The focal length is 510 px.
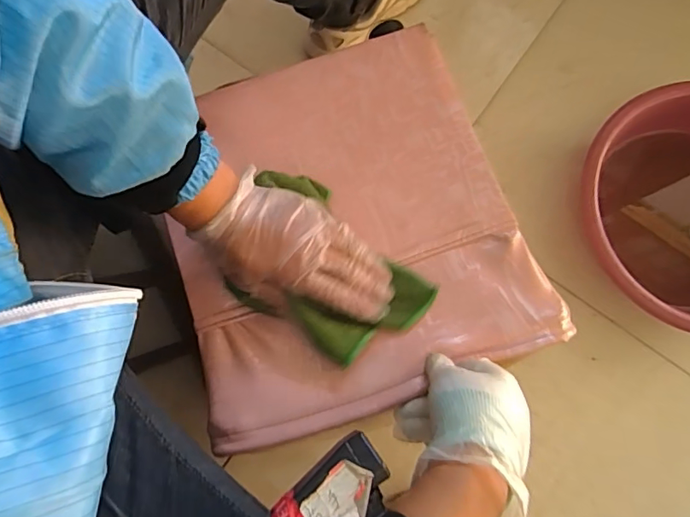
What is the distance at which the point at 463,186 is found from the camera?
47.3 centimetres

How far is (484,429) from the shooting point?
0.311 m

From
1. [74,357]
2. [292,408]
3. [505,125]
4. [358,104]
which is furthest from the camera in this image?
[505,125]

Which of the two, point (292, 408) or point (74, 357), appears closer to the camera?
point (74, 357)

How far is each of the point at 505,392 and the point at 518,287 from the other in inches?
5.25

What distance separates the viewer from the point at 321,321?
411 mm

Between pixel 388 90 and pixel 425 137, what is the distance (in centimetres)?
6.0

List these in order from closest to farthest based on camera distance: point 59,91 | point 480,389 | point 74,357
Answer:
point 74,357, point 59,91, point 480,389

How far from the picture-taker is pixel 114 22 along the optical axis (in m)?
0.267

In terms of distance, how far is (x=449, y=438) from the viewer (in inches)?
12.05

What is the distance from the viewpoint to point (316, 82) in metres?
0.493

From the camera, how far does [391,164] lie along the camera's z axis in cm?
47.7

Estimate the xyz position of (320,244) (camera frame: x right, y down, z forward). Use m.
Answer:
(-0.019, -0.011, 0.407)

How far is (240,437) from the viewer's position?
410mm

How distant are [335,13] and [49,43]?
53.5cm

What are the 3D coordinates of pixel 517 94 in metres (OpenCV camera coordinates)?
(0.288, -0.274, 0.853)

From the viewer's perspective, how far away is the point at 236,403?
0.418 metres

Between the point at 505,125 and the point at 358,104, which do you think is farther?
the point at 505,125

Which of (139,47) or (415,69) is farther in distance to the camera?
(415,69)

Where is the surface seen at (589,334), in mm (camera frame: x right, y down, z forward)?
(368, 115, 772)

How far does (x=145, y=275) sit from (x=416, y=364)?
0.466 meters

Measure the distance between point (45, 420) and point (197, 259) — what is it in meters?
0.304

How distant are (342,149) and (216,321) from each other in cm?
19.4
